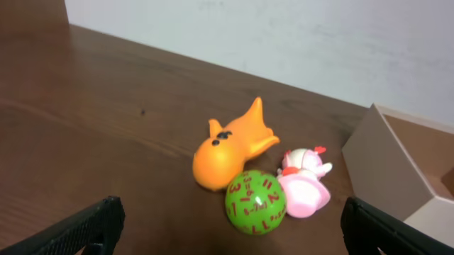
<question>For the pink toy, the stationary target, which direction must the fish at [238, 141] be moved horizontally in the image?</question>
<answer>right</answer>
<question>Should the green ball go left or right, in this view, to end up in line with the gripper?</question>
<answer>left</answer>
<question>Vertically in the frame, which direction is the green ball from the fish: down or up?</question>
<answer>down</answer>
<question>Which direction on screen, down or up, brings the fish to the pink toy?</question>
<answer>down</answer>
